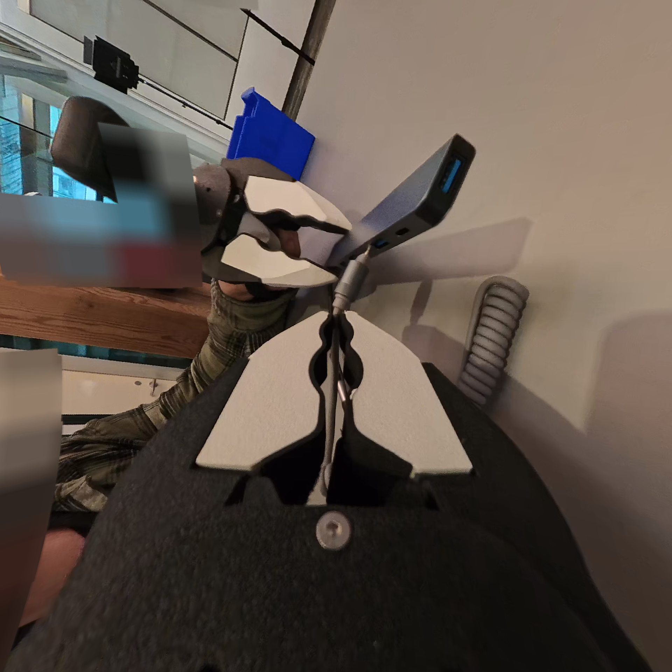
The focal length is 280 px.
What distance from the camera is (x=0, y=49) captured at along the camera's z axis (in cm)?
257.1

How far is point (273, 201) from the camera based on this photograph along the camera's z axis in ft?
0.682

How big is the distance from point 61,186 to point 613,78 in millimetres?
5502

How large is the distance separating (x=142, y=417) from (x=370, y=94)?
21.06 inches

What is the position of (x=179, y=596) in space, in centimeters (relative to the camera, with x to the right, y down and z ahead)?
(-2.3, 3.8, 4.1)

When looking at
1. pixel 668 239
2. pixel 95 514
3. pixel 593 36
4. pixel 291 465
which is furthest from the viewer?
pixel 95 514

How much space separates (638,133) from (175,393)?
540 millimetres

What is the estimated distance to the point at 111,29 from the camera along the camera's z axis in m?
3.241

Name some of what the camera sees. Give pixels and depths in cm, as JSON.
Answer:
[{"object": "wooden shelf", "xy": [102, 313], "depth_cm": 67.4}, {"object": "blue plastic box", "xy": [269, 138], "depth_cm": 41.5}]

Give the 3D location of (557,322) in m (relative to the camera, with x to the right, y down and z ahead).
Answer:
(0.096, -0.006, 0.122)

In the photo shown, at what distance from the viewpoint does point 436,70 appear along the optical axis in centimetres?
22.3

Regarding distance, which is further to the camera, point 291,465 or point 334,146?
point 334,146

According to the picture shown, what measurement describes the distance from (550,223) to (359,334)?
0.107 metres

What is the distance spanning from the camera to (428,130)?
0.217 meters

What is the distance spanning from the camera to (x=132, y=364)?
2.184 m

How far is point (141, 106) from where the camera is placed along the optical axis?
3464 millimetres

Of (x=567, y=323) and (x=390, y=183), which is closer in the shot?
(x=567, y=323)

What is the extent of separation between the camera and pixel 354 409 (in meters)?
0.077
